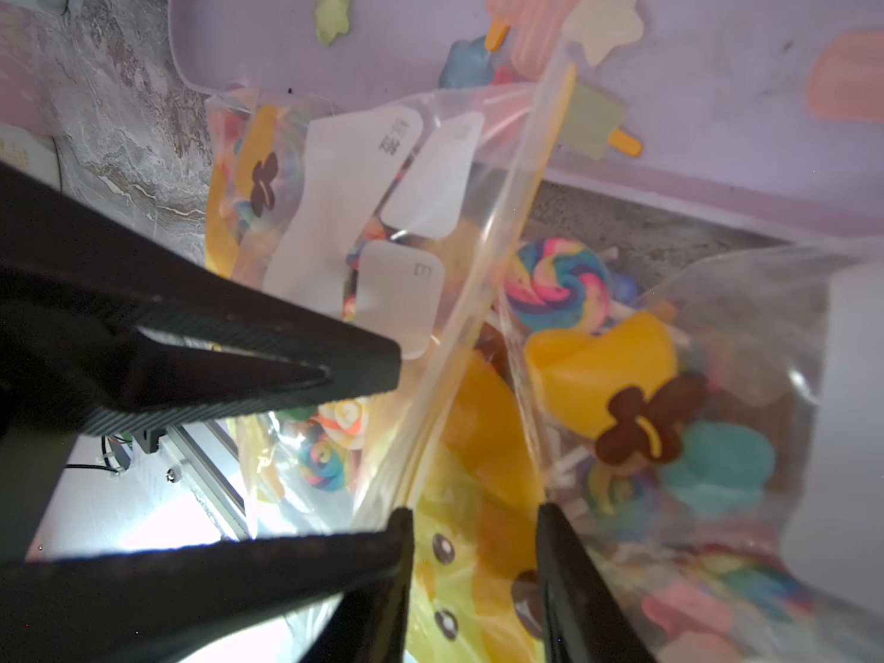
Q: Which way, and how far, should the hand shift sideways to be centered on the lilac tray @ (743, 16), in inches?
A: To be in line with the lilac tray @ (743, 16), the fingertips should slide 2.5 in to the right.
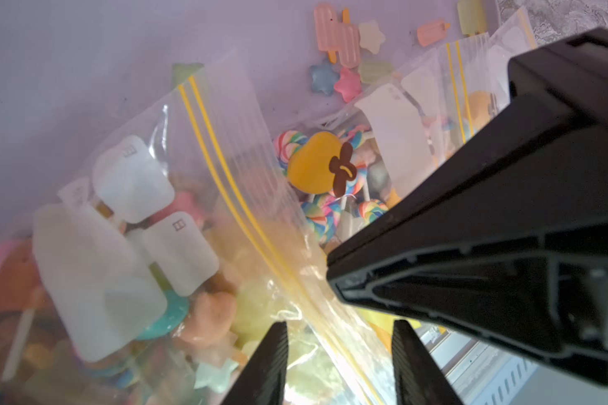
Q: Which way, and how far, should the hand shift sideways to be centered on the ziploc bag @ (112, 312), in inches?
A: To be in line with the ziploc bag @ (112, 312), the fingertips should slide 3.0 in to the left.
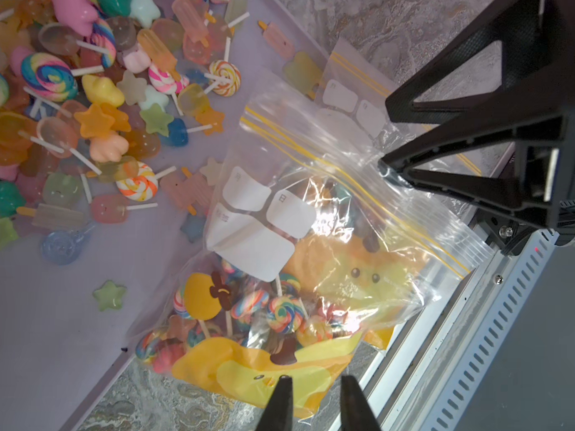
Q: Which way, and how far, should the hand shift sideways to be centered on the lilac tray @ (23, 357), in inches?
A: To be in line with the lilac tray @ (23, 357), the fingertips should slide 8.1 in to the left.
